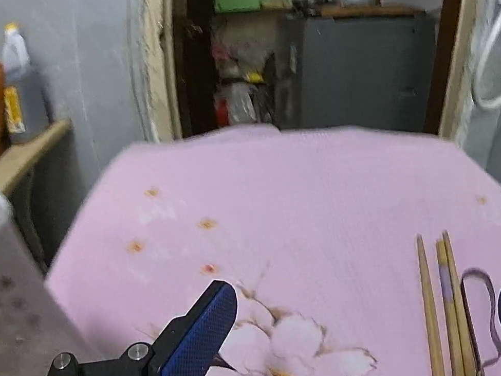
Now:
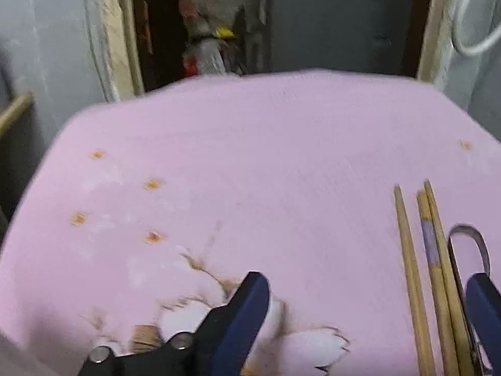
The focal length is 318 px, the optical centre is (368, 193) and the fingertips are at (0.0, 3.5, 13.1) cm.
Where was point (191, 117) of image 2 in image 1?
[238, 166]
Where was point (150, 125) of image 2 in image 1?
[201, 171]
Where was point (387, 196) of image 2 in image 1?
[411, 244]
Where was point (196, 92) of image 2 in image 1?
[239, 142]
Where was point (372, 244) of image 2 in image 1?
[397, 283]
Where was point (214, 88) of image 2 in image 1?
[255, 139]
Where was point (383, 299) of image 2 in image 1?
[405, 328]
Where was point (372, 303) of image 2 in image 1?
[396, 332]
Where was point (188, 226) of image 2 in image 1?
[240, 262]
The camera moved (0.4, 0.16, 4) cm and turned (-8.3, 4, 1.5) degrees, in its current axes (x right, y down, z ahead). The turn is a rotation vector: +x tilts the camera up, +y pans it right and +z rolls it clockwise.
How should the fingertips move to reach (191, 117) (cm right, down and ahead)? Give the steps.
Same point in image 1: (238, 166)
Lens distortion: too large to triangulate
Estimated depth ≈ 24.7 cm
Right of the camera ≈ -15.9 cm
Down from the camera ≈ -6.9 cm
Offset = (right, down, depth) − fingertips = (-15.9, -6.9, 24.7) − (0.0, 3.5, 13.1) = (-15.9, -10.4, 11.6) cm
Between the fingers? no
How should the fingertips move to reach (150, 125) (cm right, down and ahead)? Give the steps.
Same point in image 1: (201, 171)
Lens distortion: too large to triangulate
Estimated depth ≈ 23.0 cm
Right of the camera ≈ -19.4 cm
Down from the camera ≈ -6.1 cm
Offset = (right, down, depth) − fingertips = (-19.4, -6.1, 23.0) − (0.0, 3.5, 13.1) = (-19.4, -9.6, 9.9) cm
Between the fingers? no
